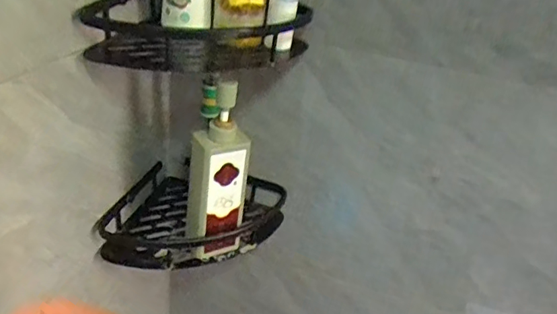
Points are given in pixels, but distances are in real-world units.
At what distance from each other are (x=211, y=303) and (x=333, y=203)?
0.353 meters

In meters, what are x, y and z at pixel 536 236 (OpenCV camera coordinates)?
(0.376, 0.115, 0.732)

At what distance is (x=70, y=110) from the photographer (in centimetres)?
57.2

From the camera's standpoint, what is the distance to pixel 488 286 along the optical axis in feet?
2.561

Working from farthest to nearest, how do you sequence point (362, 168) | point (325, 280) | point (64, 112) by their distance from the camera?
1. point (325, 280)
2. point (362, 168)
3. point (64, 112)

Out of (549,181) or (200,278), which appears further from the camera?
(200,278)

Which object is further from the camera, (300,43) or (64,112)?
(300,43)

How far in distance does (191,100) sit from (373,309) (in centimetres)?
47.0

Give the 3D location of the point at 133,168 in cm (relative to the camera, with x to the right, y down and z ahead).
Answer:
(-21.5, 1.6, 74.6)

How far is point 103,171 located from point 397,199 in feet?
1.405

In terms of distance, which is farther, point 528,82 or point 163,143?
point 163,143

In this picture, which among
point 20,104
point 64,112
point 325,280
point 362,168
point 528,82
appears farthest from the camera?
point 325,280

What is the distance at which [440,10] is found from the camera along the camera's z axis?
0.601 meters

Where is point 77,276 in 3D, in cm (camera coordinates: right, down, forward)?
(-26.8, 15.9, 66.7)

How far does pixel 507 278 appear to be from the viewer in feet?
2.525

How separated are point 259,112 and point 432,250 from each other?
344 mm

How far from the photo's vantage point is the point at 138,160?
753mm

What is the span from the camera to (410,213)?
76.7 cm

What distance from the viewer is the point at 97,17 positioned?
570 millimetres

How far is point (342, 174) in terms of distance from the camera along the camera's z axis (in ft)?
2.538

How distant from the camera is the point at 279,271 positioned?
2.921ft

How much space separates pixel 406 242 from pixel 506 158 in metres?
0.200

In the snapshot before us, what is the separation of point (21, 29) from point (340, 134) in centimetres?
44.0
